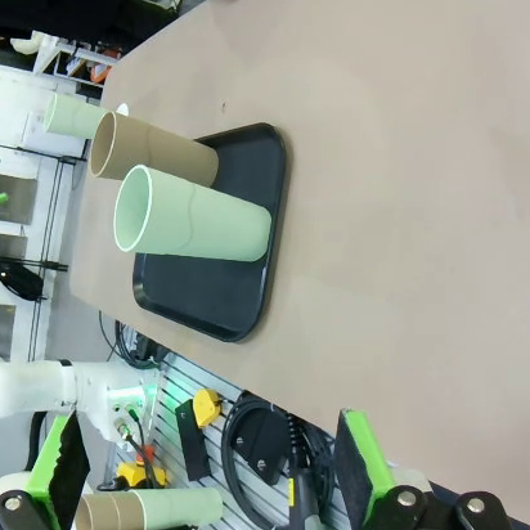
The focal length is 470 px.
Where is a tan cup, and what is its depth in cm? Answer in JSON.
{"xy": [127, 142], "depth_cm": 53.2}
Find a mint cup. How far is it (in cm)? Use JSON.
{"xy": [167, 215], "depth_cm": 42.9}
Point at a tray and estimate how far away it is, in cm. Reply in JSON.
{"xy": [216, 296], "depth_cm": 59.2}
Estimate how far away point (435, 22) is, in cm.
34.1
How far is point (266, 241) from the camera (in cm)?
51.1
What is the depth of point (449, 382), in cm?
32.1
